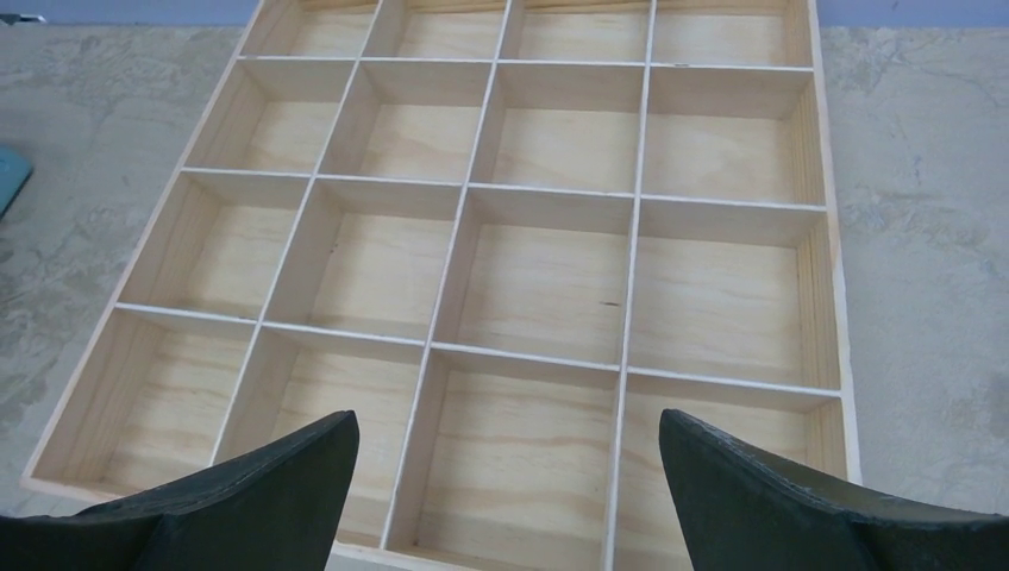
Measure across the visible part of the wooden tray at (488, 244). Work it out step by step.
Actual span ≈ 44.6 cm
Edge pixels: (120, 284), (843, 284)
Span in pixels = 843 − 120 = 723 px
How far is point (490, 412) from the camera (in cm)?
32.1
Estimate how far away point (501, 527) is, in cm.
29.4
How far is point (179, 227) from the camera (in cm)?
37.7
